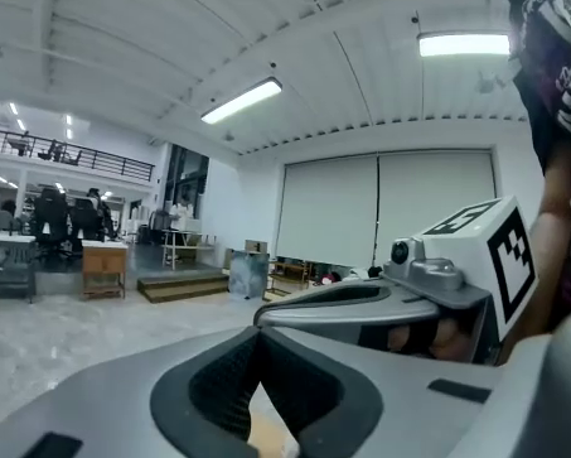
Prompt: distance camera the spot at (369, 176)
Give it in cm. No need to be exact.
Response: 295 centimetres.

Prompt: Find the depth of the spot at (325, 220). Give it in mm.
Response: 3275 millimetres.

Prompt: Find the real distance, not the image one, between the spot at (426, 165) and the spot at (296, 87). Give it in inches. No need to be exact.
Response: 86 inches.

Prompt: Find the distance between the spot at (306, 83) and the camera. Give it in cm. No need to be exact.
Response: 195 centimetres.

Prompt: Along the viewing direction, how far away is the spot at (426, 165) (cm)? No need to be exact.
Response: 255 centimetres.

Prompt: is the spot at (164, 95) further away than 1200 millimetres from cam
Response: Yes.

